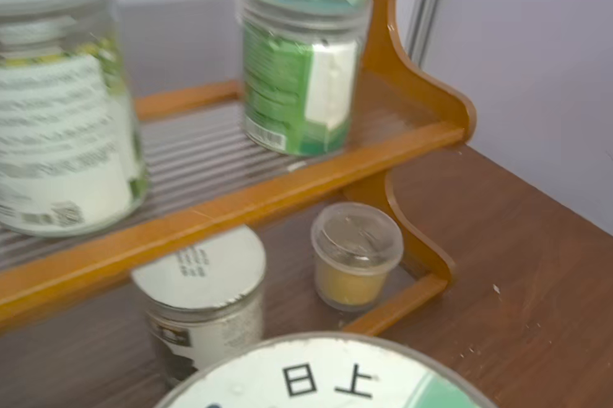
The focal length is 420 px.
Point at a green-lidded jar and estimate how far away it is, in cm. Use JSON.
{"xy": [300, 11], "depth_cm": 23.3}
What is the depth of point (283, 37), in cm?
24.1
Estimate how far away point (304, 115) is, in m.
0.268
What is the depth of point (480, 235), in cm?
50.5
